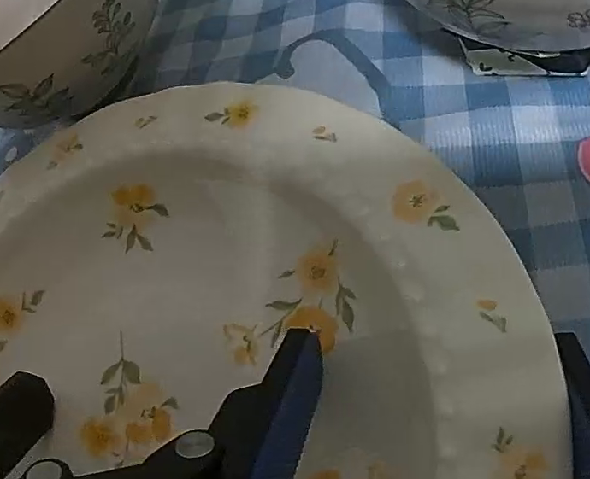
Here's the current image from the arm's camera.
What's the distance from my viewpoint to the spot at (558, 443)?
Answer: About 81 mm.
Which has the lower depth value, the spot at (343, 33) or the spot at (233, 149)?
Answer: The spot at (233, 149).
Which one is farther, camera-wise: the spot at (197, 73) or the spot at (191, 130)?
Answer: The spot at (197, 73).
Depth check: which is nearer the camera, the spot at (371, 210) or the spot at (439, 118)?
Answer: The spot at (371, 210).
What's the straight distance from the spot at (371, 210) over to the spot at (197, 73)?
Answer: About 126 mm.
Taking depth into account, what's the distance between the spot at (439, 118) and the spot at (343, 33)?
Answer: About 56 mm.
